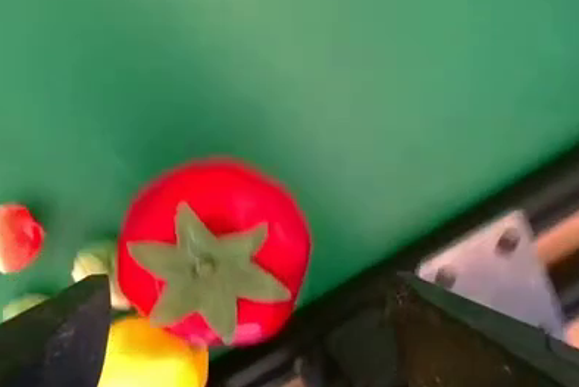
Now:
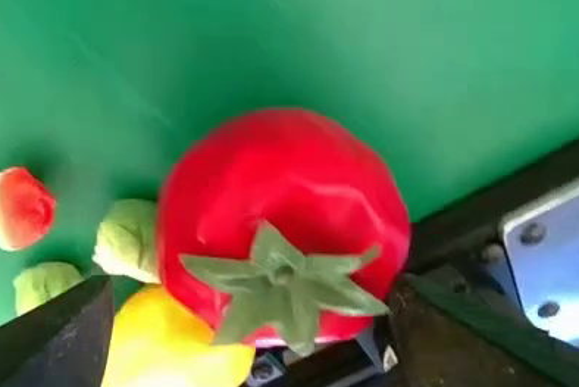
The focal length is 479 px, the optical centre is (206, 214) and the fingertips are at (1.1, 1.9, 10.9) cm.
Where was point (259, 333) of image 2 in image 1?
[190, 319]
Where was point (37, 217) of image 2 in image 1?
[28, 243]
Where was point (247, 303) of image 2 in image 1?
[178, 288]
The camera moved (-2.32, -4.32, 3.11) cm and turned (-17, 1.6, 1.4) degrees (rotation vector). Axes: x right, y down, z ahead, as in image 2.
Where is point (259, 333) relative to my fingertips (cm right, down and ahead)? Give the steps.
Match in image 1: (190, 319)
Lens distortion: small
Without the rotation = (190, 319) rotated by (17, -1.6, -1.4) degrees = (178, 176)
Shift in y = 176 - 333 = -157 px
Pixels from centre = 176 - 214 = -38 px
Depth = (focal length × move down - pixels from centre × move ahead) / shift = (479 × (-4.32) - (-38) × 3.11) / (-157) = (-2069.28 - (-118.18)) / (-157) = -1951.1 / (-157) = 12.4 cm
Right of the camera = (x - centre x) × depth / focal length = (259 - 206) × 12.4 / 479 = 1.4 cm
Down from the camera = (y - centre y) × depth / focal length = (333 - 214) × 12.4 / 479 = 3.1 cm
Offset = (right, down, depth) - fingertips = (1.4, 3.1, 12.4) - (1.1, 1.9, 10.9) = (0.3, 1.2, 1.5) cm
Is that point where the fingertips would close? maybe
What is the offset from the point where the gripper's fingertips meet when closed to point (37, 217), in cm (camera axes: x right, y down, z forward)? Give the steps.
Match in image 1: (28, 243)
Lens distortion: small
Without the rotation = (28, 243) rotated by (17, -1.6, -1.4) degrees = (7, 103)
Shift in y = 103 - 217 = -114 px
Pixels from centre = 103 - 214 = -111 px
Depth = (focal length × move down - pixels from centre × move ahead) / shift = (479 × (-4.32) - (-111) × 3.11) / (-114) = (-2069.28 - (-345.21)) / (-114) = -1724.07 / (-114) = 15.1 cm
Right of the camera = (x - centre x) × depth / focal length = (37 - 206) × 15.1 / 479 = -5.3 cm
Down from the camera = (y - centre y) × depth / focal length = (217 - 214) × 15.1 / 479 = 0.1 cm
Offset = (right, down, depth) - fingertips = (-5.3, 0.1, 15.1) - (1.1, 1.9, 10.9) = (-6.4, -1.8, 4.2) cm
Is that point where the fingertips would close? no
